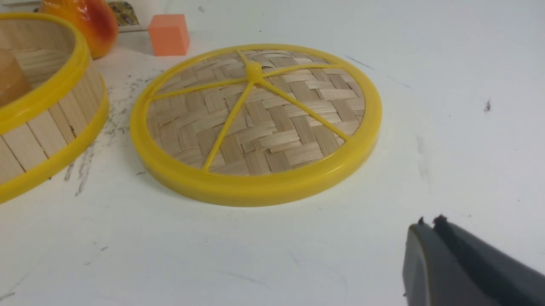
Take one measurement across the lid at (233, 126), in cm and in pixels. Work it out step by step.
True size ≈ 21.3 cm
Edge pixels: (132, 135), (381, 114)
Size in pixels = √((381 − 132)² + (135 − 114)²) = 250 px
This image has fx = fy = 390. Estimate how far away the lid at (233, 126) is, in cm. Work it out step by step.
Depth = focal length × true size ÷ size in pixels = 390 × 21.3 ÷ 250 = 33.2 cm
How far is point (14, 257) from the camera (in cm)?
26.6
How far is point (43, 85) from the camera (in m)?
0.30
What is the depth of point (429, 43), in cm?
45.0
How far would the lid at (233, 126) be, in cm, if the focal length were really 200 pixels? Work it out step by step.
Depth = focal length × true size ÷ size in pixels = 200 × 21.3 ÷ 250 = 17.0 cm
